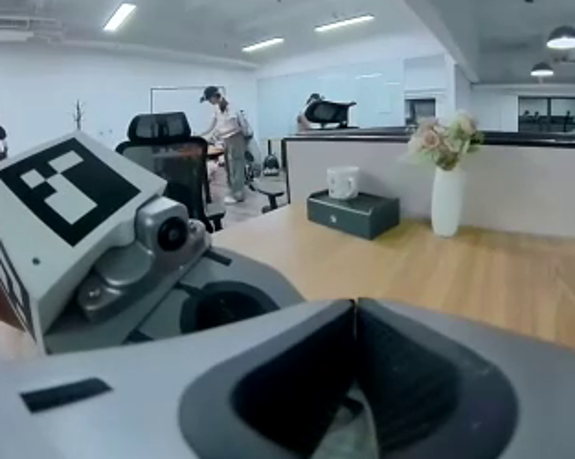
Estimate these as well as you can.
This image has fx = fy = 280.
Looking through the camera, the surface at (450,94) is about 376.8 centimeters away.
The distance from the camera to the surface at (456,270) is 49.1 centimeters.
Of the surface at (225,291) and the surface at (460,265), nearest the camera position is the surface at (225,291).
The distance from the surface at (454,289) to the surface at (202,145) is 146.7 centimeters.
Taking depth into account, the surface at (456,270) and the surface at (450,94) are 470.5 centimeters apart.
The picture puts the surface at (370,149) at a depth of 79.3 centimeters.
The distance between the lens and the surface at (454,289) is 44.3 centimeters.
